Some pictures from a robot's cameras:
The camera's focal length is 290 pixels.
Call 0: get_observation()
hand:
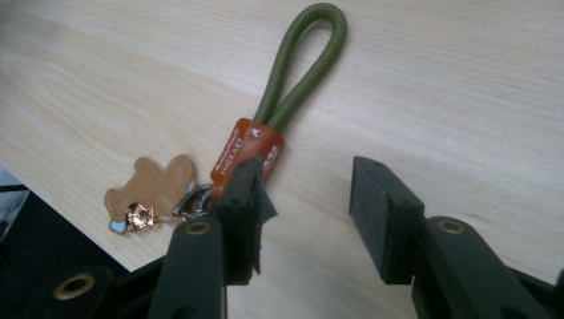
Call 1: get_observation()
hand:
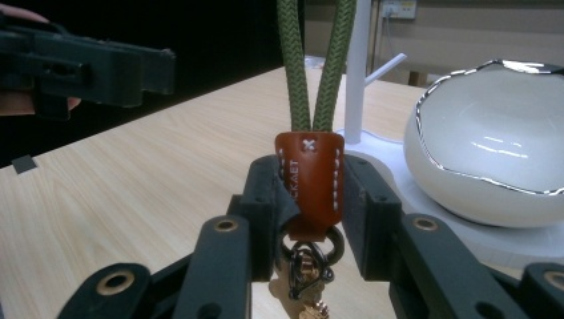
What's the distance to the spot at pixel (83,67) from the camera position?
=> 12.1 centimetres
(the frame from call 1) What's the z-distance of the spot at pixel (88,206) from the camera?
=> 29.9 centimetres
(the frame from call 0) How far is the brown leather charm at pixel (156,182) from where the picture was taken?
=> 15.3 centimetres
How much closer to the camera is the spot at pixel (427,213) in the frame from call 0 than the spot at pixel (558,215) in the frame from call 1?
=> 6.7 centimetres
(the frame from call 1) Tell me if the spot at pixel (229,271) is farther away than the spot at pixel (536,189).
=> no
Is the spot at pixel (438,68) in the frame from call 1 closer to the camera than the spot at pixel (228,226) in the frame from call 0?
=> no
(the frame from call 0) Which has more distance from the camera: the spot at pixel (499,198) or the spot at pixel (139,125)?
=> the spot at pixel (139,125)
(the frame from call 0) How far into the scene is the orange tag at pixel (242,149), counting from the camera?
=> 12.8 centimetres
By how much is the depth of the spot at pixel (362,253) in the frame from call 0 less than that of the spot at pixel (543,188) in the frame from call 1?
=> 10.2 centimetres
